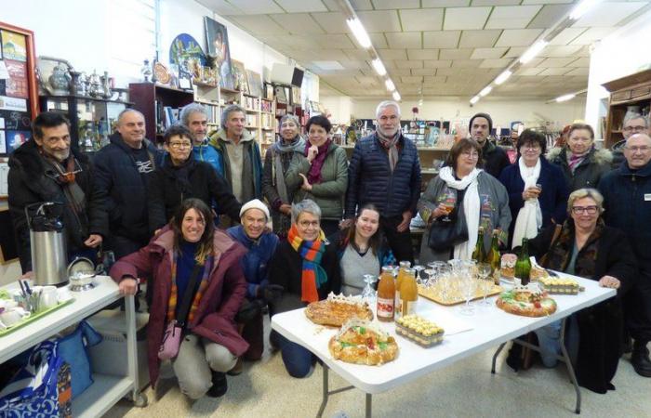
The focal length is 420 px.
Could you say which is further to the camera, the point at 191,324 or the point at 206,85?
the point at 206,85

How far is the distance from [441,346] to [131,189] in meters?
2.06

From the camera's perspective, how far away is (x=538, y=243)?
268 centimetres

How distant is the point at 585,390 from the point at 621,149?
86.2 inches

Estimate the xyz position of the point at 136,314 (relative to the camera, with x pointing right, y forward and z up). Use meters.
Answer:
(-1.13, 2.48, -0.63)

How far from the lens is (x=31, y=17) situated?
3109 millimetres

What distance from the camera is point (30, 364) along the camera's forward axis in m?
1.69

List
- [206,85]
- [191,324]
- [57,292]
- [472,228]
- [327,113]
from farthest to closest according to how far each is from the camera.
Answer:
[327,113] → [206,85] → [472,228] → [191,324] → [57,292]

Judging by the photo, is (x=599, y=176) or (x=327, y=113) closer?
(x=599, y=176)

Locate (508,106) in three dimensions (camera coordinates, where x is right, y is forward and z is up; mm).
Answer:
(7254, 16531, 4079)

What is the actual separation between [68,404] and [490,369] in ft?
7.69

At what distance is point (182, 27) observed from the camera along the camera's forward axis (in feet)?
17.0

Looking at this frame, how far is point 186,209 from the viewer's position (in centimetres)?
226

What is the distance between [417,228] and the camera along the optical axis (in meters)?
4.18

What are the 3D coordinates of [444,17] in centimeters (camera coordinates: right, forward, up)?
(163, 573, 264)

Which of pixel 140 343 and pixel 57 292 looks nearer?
pixel 57 292

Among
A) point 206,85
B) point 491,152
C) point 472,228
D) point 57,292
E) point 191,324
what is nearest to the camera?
point 57,292

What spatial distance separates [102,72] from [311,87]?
7.33 metres

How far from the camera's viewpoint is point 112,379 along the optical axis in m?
2.20

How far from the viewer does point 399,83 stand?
1234 cm

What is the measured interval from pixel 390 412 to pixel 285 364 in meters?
0.70

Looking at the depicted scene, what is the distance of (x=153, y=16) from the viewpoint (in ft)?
15.2

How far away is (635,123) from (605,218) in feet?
3.82
